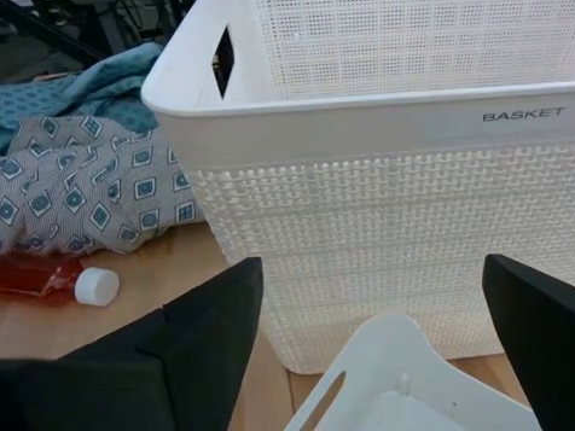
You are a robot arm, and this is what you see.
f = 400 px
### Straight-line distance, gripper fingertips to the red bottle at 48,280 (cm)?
33.6 cm.

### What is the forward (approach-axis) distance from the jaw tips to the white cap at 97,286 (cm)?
17.9 cm.

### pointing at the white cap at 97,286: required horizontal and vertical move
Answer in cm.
Left: 21.2 cm, down: 11.0 cm.

